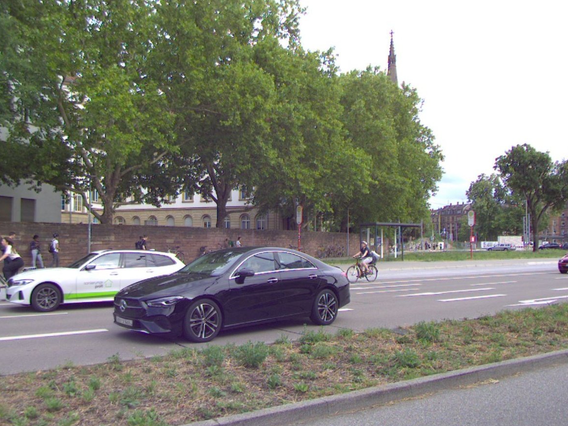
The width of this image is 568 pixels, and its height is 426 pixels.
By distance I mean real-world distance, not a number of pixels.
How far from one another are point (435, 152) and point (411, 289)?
38.4 metres

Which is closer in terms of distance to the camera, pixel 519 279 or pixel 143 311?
pixel 143 311

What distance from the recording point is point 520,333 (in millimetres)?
7143

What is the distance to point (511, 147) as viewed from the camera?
52416 mm

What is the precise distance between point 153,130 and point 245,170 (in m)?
7.91

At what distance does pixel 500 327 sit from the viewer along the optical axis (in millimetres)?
7656

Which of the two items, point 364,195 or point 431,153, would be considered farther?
point 431,153

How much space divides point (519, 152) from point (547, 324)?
158 feet

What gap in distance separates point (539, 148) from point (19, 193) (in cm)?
4789

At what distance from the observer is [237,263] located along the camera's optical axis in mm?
9586

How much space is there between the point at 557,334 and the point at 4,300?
12314 millimetres

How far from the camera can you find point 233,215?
213ft

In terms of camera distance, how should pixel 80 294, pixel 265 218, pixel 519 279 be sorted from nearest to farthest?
pixel 80 294 < pixel 519 279 < pixel 265 218

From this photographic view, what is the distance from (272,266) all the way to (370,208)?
43.2 m

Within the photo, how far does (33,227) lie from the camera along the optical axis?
22.0 m

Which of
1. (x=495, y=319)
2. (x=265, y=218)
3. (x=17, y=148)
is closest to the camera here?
(x=495, y=319)

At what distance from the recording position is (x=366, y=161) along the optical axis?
35842mm

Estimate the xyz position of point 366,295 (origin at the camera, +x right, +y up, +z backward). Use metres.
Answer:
(2.27, -2.22, -13.64)

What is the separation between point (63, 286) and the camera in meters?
11.1

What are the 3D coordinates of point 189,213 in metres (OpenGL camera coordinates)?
(-13.58, 0.02, -67.29)

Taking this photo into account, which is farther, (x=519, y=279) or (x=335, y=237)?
(x=335, y=237)

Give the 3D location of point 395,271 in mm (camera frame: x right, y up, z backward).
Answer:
(5652, -2873, -25249)

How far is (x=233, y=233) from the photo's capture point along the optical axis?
108 feet
